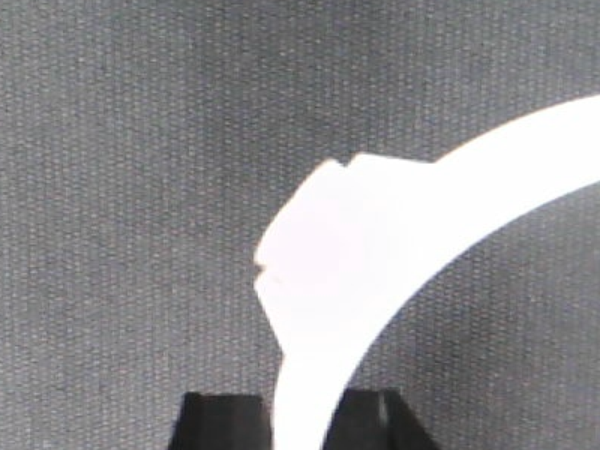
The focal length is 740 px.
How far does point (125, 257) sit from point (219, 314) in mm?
29

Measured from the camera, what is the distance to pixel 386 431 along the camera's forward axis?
0.334 feet

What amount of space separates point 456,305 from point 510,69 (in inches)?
2.37

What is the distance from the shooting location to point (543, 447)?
0.630ft

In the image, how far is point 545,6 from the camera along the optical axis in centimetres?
18.4

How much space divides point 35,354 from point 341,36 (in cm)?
11.6

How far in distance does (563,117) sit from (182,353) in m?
0.116

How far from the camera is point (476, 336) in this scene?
192 mm

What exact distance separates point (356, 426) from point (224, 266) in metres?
0.097

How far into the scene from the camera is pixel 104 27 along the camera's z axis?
192 millimetres

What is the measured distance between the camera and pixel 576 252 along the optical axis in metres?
0.188

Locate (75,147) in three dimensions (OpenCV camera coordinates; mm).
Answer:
(-59, -20, 195)

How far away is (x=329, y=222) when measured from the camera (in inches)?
4.09

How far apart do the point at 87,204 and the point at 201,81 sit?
44 millimetres

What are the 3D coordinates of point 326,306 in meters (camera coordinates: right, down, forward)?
(0.004, 0.011, 0.102)

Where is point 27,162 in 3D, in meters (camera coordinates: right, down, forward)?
(-0.072, -0.016, 0.196)

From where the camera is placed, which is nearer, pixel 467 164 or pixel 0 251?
pixel 467 164

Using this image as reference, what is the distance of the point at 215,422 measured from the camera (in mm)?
105

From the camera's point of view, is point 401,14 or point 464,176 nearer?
point 464,176

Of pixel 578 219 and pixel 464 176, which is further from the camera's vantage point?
pixel 578 219

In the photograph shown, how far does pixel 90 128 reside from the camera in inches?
7.66
